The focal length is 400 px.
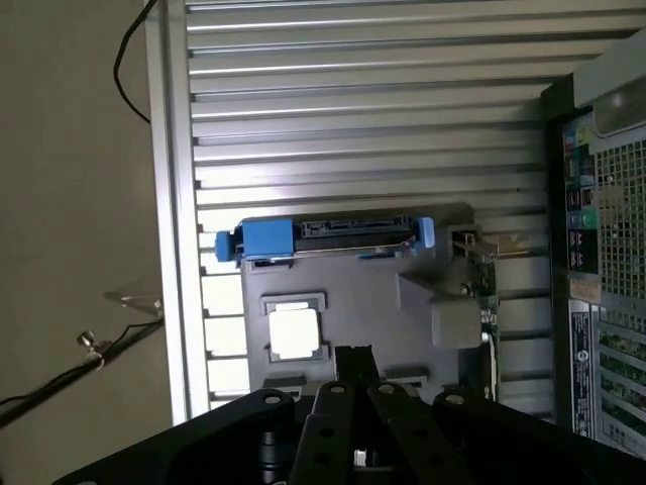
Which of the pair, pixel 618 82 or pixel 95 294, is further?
pixel 95 294

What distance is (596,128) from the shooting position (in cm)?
30.7

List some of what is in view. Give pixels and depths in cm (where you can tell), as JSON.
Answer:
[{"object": "black cable", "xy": [117, 67]}, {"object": "grey holder", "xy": [383, 302], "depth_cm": 36.0}, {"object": "plain beige floor", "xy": [71, 202], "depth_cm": 117.1}]

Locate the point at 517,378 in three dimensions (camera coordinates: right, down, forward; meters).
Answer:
(0.183, 0.123, 0.371)

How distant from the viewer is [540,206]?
36.6 centimetres

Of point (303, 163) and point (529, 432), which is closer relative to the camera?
point (529, 432)

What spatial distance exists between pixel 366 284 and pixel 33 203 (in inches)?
48.23

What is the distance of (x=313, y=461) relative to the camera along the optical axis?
0.076 m

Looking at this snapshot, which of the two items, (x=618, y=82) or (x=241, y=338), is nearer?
(x=618, y=82)

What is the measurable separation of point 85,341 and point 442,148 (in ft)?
1.692

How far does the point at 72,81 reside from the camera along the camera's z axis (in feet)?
3.818

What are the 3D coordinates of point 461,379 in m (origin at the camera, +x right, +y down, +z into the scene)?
(0.118, 0.112, 0.336)

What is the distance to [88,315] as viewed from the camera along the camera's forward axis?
117.6 cm

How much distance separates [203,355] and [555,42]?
1.419 feet

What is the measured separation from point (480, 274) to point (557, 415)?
0.578ft

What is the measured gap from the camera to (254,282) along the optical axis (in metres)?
0.357

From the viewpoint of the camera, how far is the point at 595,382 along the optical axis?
353 millimetres

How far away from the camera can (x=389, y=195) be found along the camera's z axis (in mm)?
365
